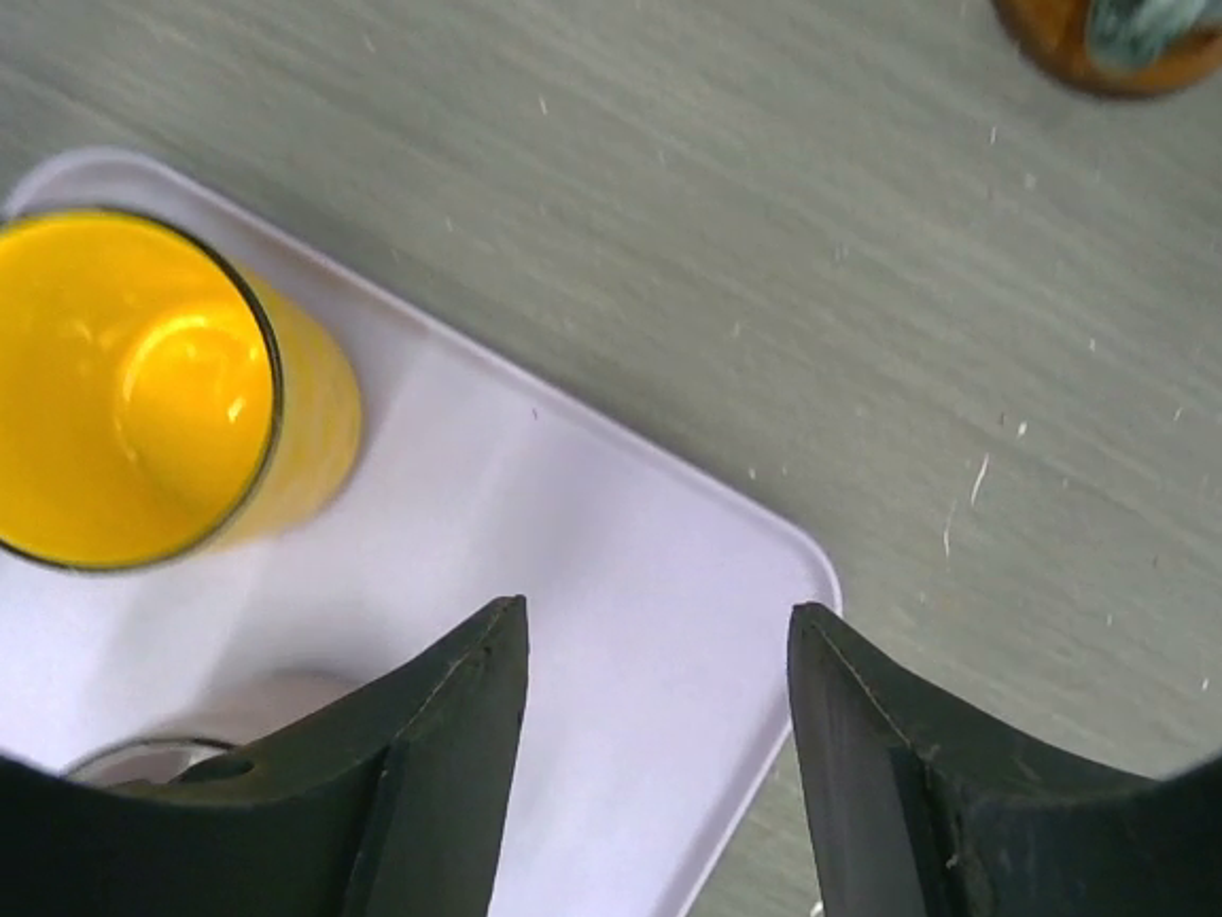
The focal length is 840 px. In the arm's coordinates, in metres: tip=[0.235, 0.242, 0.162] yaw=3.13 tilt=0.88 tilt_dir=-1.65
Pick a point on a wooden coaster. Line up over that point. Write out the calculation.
Wooden coaster: at (1203, 47)
Where the gripper would land: (628, 570)
Error right in the image ≈ 0.205 m
Error up in the image ≈ 0.185 m
Image right, in the arm's axes = (cos(yaw), sin(yaw)) = (cos(3.13), sin(3.13)) = (-1.000, 0.012)
Image up, in the arm's axes = (-sin(yaw), cos(yaw)) = (-0.012, -1.000)
Move = error right × image right + error up × image up = 0.205 × (-1.000, 0.012) + 0.185 × (-0.012, -1.000) = (-0.207, -0.183) m
New position = tip + move = (0.235, 0.242) + (-0.207, -0.183) = (0.028, 0.059) m
Length of the move = √((-0.207)² + (-0.183)²) = 0.276 m
Lined up before moving (within 0.02 m)? 0.276 ≥ 0.02, so no
